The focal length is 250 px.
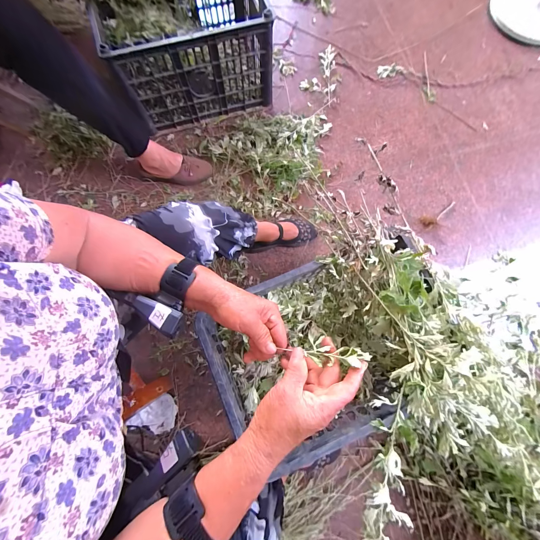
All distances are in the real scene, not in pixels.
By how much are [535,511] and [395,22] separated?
158.0 centimetres

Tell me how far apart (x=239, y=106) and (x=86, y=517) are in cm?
107.7

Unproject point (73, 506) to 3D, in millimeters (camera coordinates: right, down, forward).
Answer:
(-161, 193, 206)

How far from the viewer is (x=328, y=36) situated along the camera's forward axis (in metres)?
1.01

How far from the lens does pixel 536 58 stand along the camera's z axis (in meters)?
1.01

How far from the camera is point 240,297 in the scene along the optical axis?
12.64 inches

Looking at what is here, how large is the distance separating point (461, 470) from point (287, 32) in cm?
156.0

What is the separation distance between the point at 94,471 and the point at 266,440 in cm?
16.0

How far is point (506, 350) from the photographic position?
0.73m

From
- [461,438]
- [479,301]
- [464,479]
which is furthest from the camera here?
[479,301]

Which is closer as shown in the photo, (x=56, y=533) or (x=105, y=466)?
(x=56, y=533)

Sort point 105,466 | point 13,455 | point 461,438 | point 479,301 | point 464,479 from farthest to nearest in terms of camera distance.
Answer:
point 479,301, point 464,479, point 461,438, point 105,466, point 13,455

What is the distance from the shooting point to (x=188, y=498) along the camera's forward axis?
9.64 inches

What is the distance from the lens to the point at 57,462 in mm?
203

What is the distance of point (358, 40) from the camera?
100.2 cm

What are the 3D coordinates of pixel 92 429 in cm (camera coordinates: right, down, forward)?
(-17.3, 15.6, 24.6)

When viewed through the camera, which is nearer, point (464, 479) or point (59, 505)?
point (59, 505)

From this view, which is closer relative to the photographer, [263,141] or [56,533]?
[56,533]

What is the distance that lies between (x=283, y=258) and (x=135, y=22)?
0.82 meters

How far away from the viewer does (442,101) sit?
0.96m

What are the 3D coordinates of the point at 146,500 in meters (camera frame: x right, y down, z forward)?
(-0.135, 0.253, 0.276)

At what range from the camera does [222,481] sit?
247mm

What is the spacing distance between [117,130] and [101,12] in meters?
0.39
